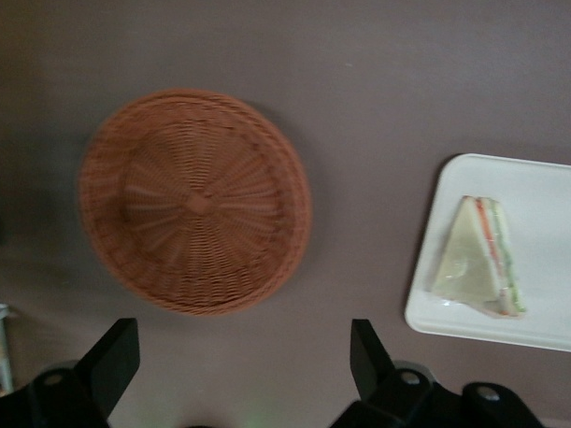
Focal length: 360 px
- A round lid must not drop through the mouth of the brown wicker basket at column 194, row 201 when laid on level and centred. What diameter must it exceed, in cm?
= 27
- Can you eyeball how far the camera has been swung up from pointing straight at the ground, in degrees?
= 19
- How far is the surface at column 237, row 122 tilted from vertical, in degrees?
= 31
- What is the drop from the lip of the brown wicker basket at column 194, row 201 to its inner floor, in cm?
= 4
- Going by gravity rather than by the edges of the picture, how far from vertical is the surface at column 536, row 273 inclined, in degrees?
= 90
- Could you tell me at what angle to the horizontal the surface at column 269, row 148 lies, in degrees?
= 57
